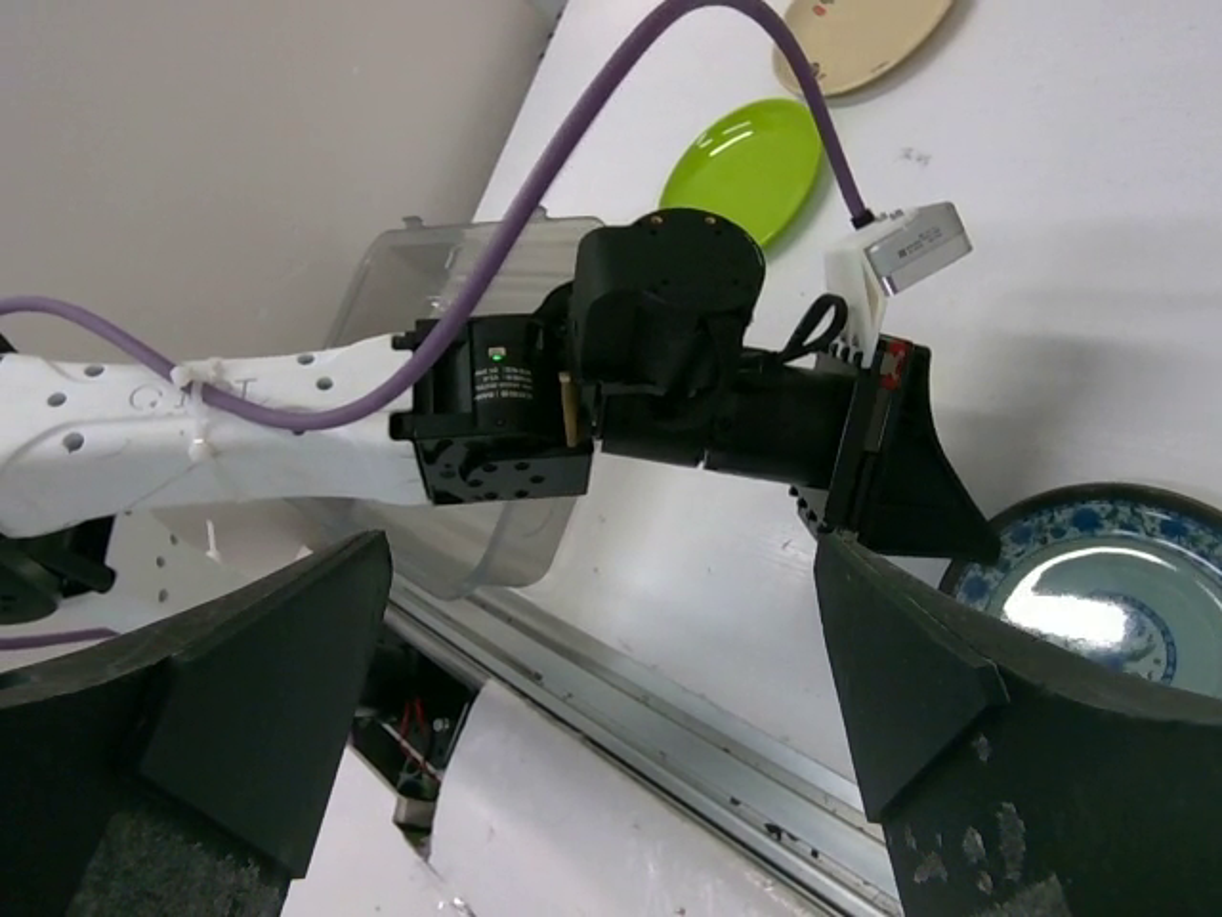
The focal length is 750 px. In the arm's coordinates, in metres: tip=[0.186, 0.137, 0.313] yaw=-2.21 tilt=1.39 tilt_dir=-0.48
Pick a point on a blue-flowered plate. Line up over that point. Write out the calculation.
Blue-flowered plate: at (1110, 568)
Where the gripper would land: (1032, 710)
Offset right in the picture ≈ 0.047 m
Offset up in the picture ≈ 0.059 m
Picture right, in the arm's axes = (cos(yaw), sin(yaw)) = (cos(-2.21), sin(-2.21)) = (-0.597, -0.803)
Picture up, in the arm's axes = (-sin(yaw), cos(yaw)) = (0.803, -0.597)
Move = offset right * picture right + offset up * picture up = 0.047 * (-0.597, -0.803) + 0.059 * (0.803, -0.597) = (0.019, -0.073) m
Target = tip + move = (0.186, 0.137) + (0.019, -0.073) = (0.205, 0.064) m
Length of the move = sqrt(0.019^2 + (-0.073)^2) = 0.075 m
Lined up already (within 0.02 m)? 0.075 >= 0.02, so no
